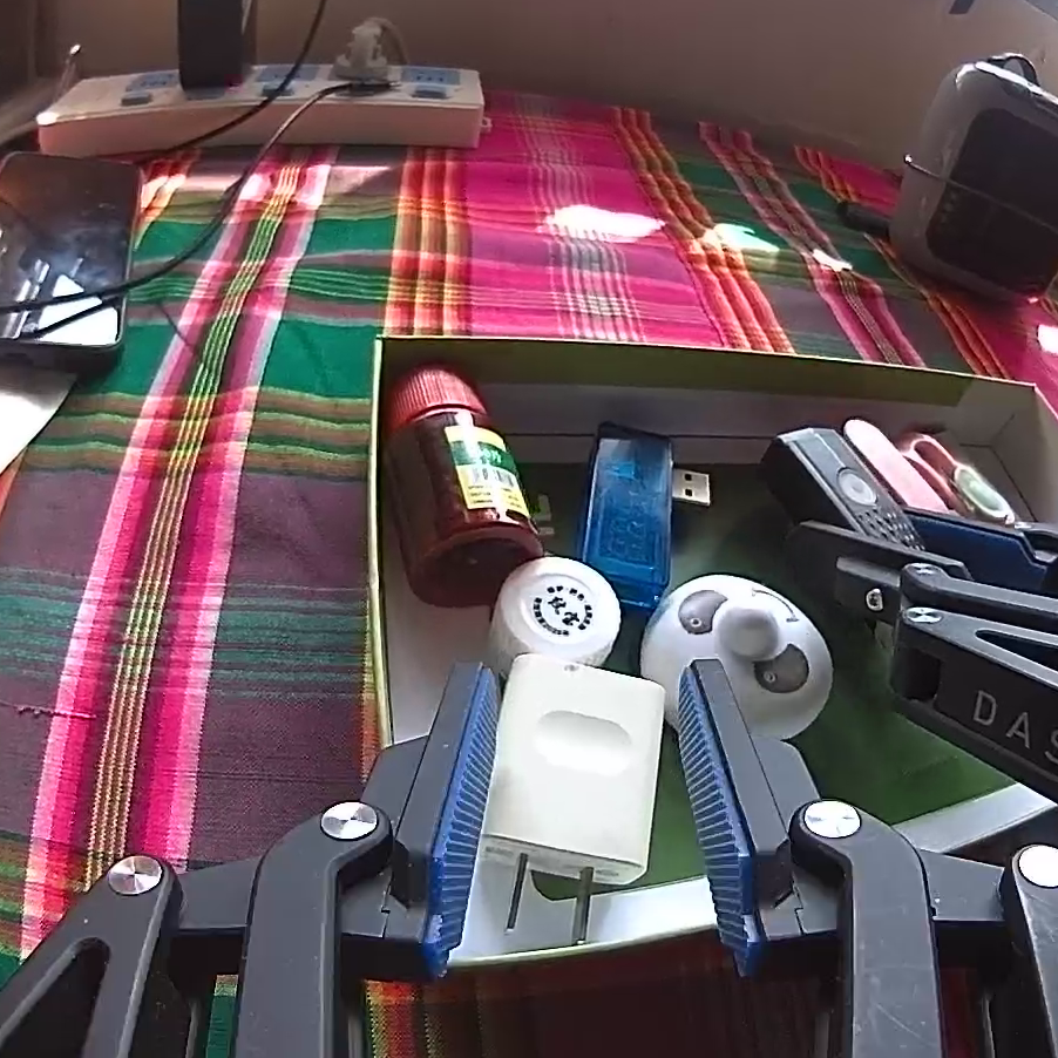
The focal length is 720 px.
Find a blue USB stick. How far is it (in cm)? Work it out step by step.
Position in the image: (625, 537)
Edge pixels: (582, 518), (670, 519)
Size in the image = sqrt((670 - 582)**2 + (519 - 518)**2) = 88 px
Actual size ~ 2.2 cm
Depth = focal length * actual size / size in the image = 720 * 2.2 / 88 = 18.0 cm
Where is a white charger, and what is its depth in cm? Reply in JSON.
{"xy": [580, 733], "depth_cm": 13.2}
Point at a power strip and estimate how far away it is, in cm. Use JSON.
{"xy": [436, 108], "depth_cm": 32.9}
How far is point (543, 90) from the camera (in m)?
0.47
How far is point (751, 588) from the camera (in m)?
0.16
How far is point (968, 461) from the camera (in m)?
0.24
